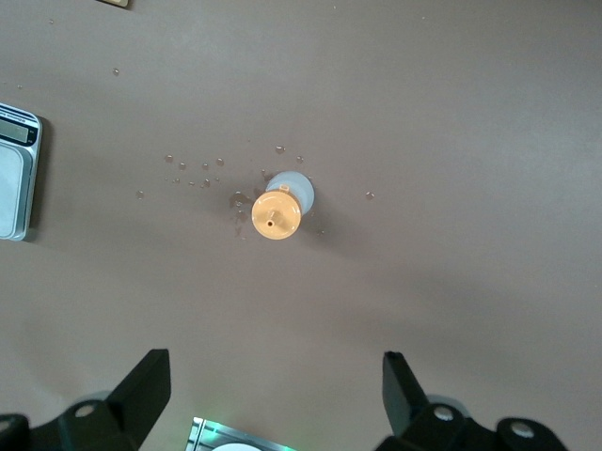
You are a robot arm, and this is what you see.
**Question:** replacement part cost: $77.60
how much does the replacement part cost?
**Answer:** it costs $77.60

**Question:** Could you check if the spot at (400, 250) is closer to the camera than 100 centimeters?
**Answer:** yep

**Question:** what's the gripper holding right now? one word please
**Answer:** nothing

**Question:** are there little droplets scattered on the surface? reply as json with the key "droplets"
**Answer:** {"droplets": "yes"}

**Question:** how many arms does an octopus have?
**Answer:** an octopus has eight arms.

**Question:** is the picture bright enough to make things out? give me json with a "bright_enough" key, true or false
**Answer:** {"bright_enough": true}

